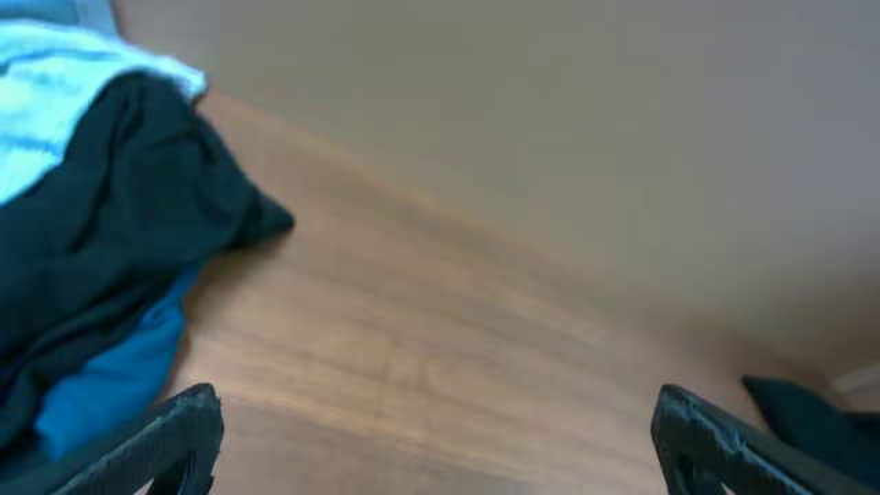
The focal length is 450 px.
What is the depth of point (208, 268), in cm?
37.3
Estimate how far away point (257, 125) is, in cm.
55.1
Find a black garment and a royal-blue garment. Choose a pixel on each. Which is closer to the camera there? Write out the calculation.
Black garment: at (147, 201), depth ≈ 30.5 cm
Royal-blue garment: at (99, 398), depth ≈ 24.4 cm
Comparison: 24.4 < 30.5
Closer to the camera: royal-blue garment
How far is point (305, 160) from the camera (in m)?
0.549
